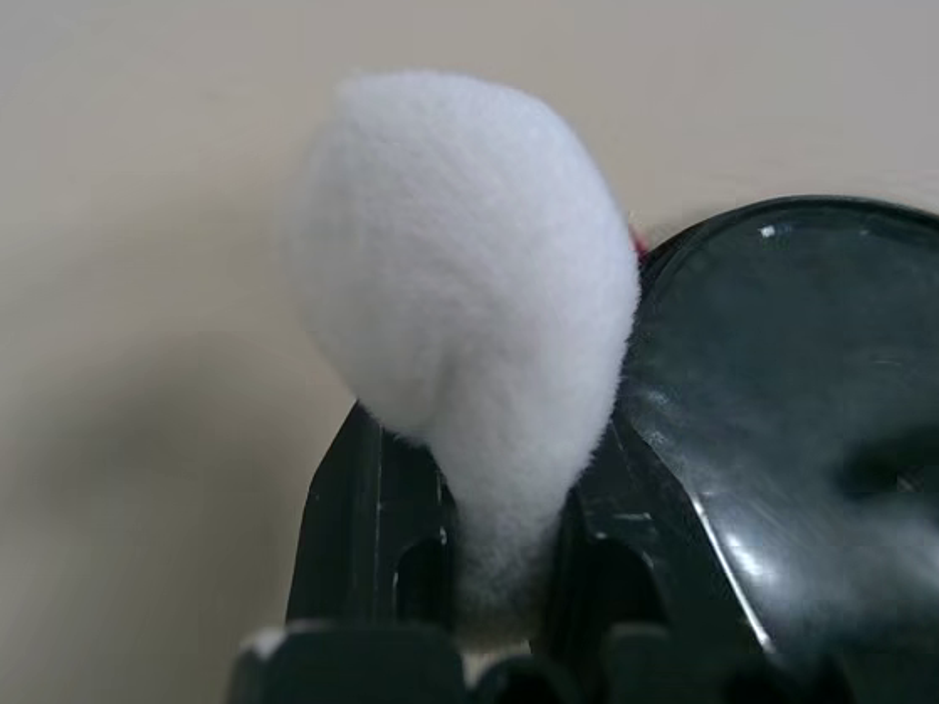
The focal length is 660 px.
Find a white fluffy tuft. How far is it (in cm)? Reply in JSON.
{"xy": [464, 261], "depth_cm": 5.8}
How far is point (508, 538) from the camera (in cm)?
6.3
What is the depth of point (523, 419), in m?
0.060
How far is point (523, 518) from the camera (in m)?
0.062
